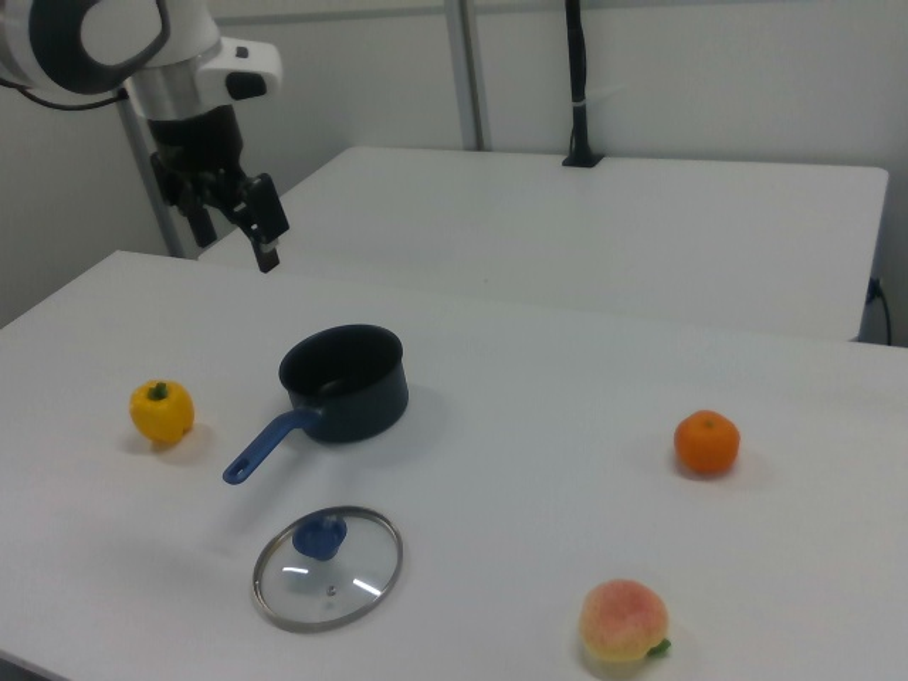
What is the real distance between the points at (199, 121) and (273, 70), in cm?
8.0
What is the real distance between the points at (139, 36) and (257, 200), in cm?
17.9
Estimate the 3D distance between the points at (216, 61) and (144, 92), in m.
0.07
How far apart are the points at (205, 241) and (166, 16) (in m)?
0.27
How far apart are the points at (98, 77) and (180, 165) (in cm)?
14.3
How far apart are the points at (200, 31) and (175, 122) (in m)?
0.09
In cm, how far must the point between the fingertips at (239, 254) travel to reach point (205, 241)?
4.5
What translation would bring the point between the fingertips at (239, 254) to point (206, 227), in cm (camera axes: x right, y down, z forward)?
-3.6, -2.9, 1.2
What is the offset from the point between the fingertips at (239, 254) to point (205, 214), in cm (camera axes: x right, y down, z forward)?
-3.6, -4.1, 0.5
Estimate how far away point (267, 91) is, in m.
0.73
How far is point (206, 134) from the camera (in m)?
0.74
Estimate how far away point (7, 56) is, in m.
0.61
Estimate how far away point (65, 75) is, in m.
0.61
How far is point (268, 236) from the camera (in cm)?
79.1
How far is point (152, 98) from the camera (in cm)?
71.1
